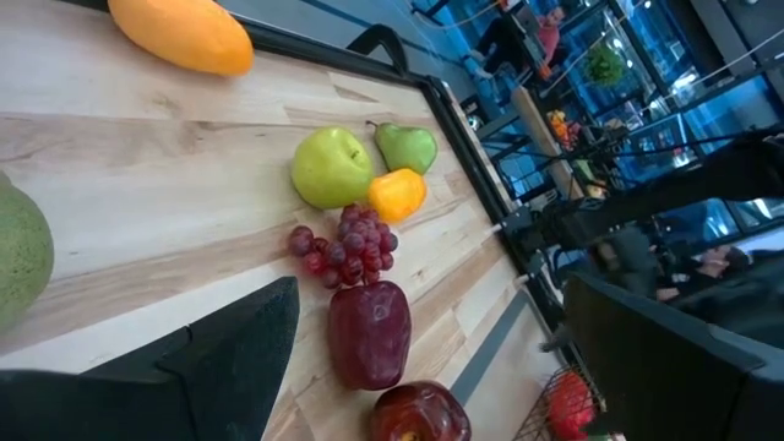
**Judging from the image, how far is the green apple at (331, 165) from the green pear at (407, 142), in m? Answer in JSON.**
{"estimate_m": 0.180}

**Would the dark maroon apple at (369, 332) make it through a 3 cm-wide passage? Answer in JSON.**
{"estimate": false}

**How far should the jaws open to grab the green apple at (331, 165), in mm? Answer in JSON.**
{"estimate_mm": 74}

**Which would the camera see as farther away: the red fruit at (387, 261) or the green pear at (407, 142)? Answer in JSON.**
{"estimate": "green pear"}

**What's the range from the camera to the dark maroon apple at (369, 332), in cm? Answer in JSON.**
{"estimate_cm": 29.9}

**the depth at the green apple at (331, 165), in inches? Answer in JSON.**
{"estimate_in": 14.1}

